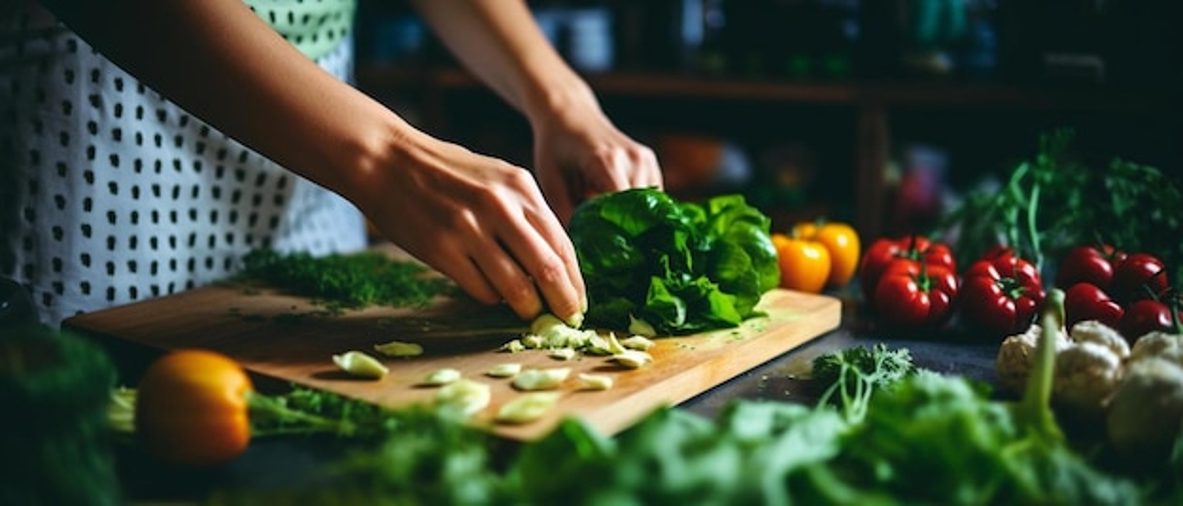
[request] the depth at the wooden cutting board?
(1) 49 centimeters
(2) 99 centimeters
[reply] 2
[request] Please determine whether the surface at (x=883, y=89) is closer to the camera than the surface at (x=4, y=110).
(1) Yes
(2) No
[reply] 2
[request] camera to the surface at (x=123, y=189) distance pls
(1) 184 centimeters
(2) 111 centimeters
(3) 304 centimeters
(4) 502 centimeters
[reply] 2
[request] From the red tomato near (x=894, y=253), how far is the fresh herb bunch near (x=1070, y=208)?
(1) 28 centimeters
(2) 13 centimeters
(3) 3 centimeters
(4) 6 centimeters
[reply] 2
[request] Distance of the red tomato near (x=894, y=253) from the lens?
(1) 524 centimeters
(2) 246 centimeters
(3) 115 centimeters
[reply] 3
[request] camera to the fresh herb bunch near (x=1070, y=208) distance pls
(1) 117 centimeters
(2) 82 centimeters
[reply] 1
